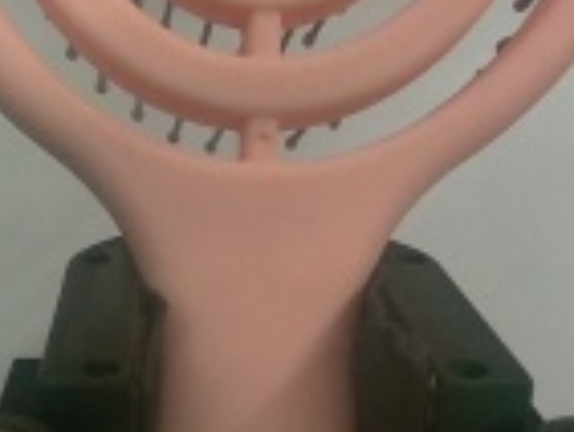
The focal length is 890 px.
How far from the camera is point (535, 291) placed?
0.23m

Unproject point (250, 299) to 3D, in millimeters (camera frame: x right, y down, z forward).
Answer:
(-3, 7, 77)

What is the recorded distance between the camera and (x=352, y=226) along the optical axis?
0.08 meters

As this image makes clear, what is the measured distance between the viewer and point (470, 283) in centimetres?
23.3

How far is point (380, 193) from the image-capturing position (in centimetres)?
7.9

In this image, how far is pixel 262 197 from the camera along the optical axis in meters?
0.08

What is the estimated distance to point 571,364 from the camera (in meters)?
0.23

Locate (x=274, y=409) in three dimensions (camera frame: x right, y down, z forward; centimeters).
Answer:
(-0.1, 1.7, 7.9)

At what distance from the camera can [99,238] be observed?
0.23m

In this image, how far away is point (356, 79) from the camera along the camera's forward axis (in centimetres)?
7.7

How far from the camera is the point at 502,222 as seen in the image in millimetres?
241

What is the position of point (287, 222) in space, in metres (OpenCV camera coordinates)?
(0.000, 0.001, 0.077)
